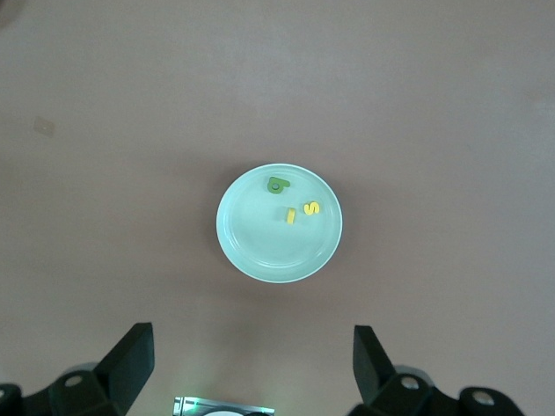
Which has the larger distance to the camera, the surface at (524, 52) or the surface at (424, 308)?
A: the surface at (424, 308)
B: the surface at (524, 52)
A: the surface at (424, 308)
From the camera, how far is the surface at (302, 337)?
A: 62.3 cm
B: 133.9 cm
A: 62.3 cm
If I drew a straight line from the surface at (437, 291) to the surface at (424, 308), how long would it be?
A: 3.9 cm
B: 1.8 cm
A: 3.9 cm
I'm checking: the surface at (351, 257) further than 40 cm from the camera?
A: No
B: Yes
B: Yes
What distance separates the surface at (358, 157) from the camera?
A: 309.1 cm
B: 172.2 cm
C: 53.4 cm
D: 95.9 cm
C: 53.4 cm
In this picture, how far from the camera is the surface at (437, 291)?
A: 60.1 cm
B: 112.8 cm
A: 60.1 cm
